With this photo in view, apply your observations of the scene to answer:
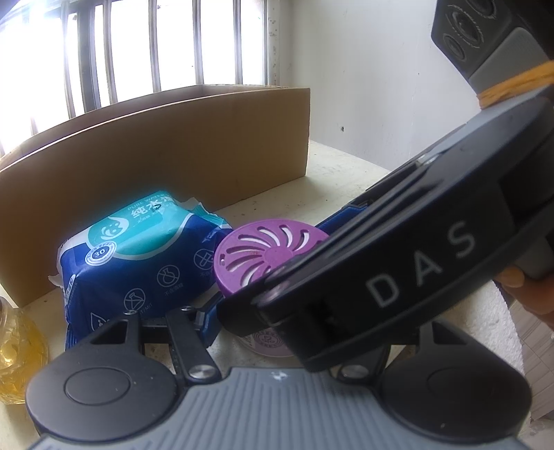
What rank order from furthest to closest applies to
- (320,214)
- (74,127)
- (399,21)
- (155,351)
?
(399,21)
(74,127)
(320,214)
(155,351)

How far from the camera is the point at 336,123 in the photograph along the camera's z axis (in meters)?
0.784

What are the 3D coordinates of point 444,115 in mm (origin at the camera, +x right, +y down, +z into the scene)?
(413, -283, 518)

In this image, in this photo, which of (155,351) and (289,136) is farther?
(289,136)

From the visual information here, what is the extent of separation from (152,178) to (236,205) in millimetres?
97

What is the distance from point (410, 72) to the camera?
530 mm

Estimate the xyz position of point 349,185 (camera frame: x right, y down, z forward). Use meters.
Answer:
(0.086, -0.053, 0.307)

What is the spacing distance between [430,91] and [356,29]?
28.1cm

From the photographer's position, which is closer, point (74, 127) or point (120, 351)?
point (120, 351)

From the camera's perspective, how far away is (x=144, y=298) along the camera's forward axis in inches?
4.71

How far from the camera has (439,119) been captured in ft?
1.751

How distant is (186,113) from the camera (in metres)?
0.187

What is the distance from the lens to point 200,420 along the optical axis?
0.043 meters

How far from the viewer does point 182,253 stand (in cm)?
13.0

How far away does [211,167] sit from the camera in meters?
0.226

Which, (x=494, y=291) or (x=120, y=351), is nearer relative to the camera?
(x=120, y=351)

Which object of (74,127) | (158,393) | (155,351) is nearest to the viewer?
(158,393)

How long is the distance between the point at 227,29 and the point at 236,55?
0.096 metres

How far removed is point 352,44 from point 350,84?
128 mm

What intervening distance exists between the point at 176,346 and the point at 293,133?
25.3 cm

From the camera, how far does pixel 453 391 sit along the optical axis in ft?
0.144

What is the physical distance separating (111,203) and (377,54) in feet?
2.383

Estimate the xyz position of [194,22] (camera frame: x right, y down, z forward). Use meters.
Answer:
(-0.246, -0.611, 0.570)
